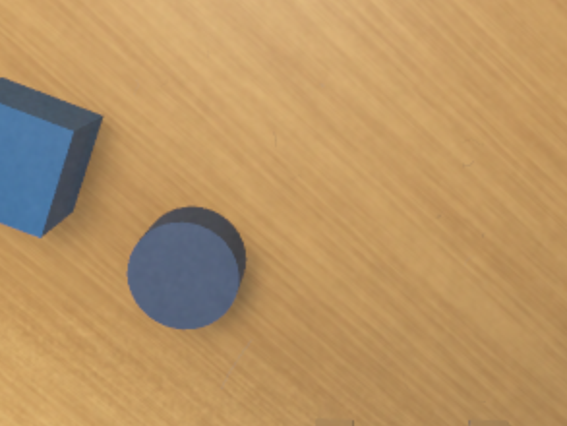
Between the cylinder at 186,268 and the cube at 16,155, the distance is 59 millimetres.
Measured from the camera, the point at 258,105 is 292 millimetres away.
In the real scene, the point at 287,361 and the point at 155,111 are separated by 92 millimetres, point to point.
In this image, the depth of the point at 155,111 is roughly 295 millimetres.
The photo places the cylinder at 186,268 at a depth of 284 millimetres.
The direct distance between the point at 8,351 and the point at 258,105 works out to 119 millimetres.
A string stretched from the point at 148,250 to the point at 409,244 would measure 83 millimetres.
